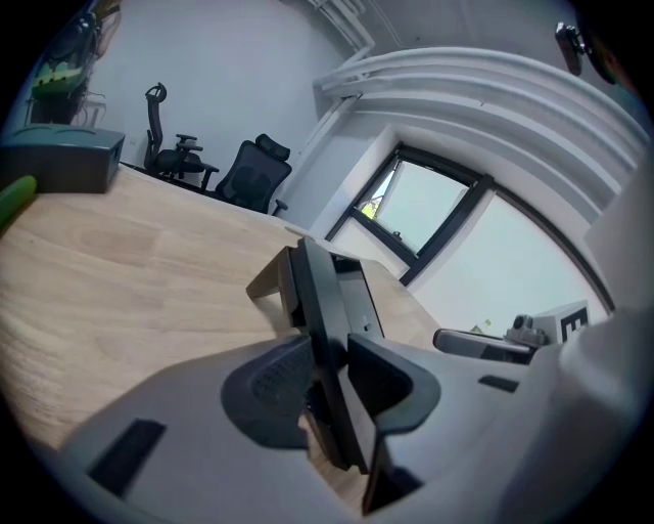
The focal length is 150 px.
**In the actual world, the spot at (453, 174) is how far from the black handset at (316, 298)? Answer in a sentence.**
I'd say 146.7 centimetres.

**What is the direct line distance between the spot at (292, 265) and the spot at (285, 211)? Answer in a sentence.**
That's roughly 196.6 centimetres.

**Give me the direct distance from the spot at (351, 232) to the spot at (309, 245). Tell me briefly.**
Estimated: 149.6 centimetres.

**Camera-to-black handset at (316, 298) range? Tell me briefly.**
About 10.1 centimetres from the camera.

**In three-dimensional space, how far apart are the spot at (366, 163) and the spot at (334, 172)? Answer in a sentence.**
They're about 32.4 centimetres apart.

